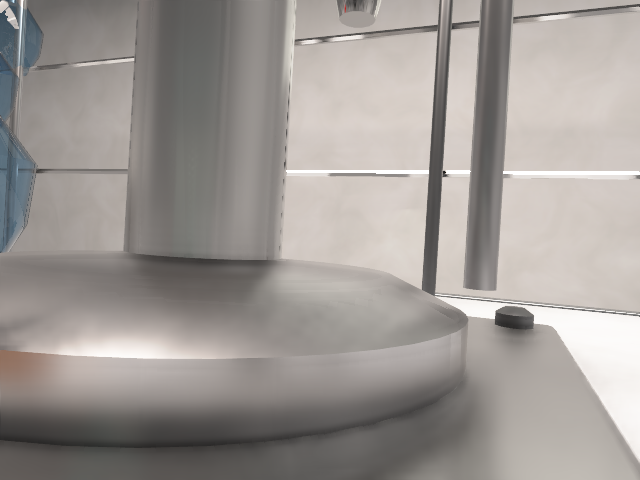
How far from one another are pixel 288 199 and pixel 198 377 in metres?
3.31

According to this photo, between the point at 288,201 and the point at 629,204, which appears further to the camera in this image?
the point at 288,201

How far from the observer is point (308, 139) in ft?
11.49

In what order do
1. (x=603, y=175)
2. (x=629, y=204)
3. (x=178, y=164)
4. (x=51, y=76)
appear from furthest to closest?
(x=51, y=76) > (x=629, y=204) > (x=603, y=175) > (x=178, y=164)

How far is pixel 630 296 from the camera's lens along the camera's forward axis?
108.49 inches

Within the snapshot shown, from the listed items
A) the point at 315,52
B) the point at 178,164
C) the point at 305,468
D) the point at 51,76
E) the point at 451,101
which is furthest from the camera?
the point at 51,76

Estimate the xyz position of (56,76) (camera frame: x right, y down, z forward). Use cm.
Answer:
(-246.0, -152.6, 443.3)

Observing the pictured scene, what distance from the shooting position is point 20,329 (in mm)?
282

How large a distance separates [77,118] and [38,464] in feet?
15.56

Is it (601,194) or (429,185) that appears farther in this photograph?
(601,194)

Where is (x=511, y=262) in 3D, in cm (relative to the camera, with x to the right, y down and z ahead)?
(120.6, 14.2, 298.9)

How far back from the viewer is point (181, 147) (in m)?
0.47

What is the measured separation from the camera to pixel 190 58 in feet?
1.54

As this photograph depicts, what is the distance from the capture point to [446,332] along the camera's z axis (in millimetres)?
390

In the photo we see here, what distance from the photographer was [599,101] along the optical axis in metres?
2.83

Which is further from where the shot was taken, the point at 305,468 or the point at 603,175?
the point at 603,175

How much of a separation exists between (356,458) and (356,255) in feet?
10.16

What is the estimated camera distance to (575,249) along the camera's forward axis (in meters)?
2.86

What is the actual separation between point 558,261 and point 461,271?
57.3 centimetres

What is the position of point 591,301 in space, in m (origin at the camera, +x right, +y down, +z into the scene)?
(1.616, 0.366, 2.827)

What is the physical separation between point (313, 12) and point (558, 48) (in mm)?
1700

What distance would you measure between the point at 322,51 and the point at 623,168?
6.957 feet

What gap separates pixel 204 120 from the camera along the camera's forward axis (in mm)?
472
